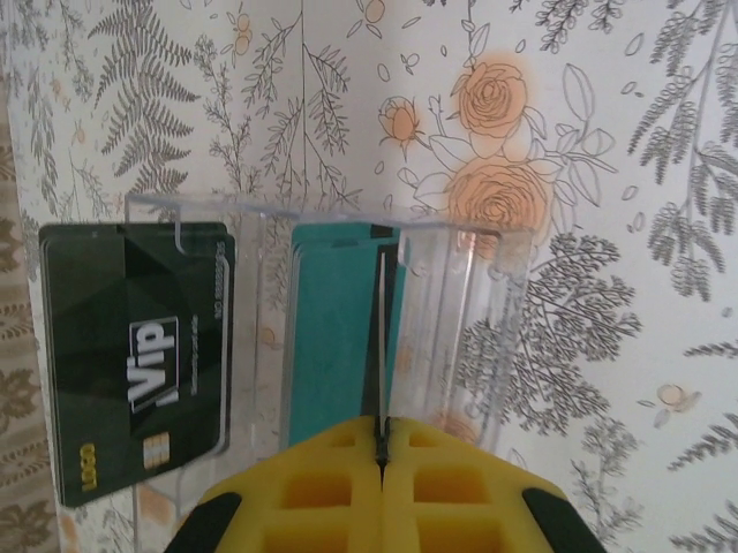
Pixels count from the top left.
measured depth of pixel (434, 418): 0.204 m
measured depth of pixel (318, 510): 0.060 m
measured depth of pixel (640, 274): 0.155 m
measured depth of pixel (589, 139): 0.156 m
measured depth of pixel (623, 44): 0.147 m
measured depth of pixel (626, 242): 0.155 m
